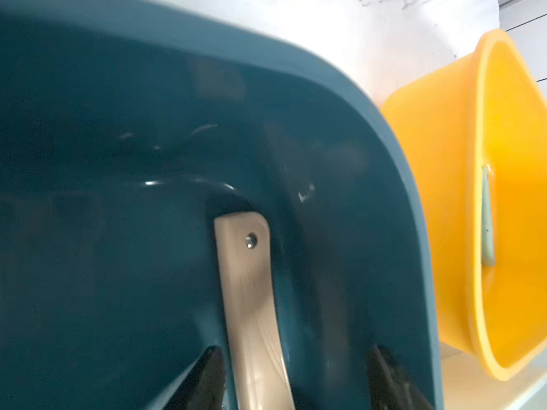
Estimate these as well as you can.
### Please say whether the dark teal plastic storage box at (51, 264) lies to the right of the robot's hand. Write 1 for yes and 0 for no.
0

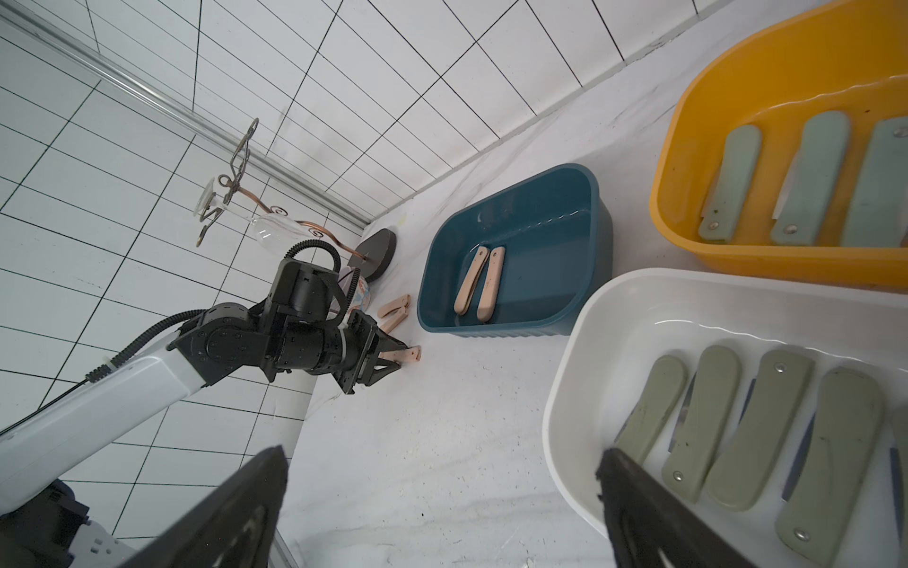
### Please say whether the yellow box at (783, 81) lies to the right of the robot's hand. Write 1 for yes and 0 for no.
1

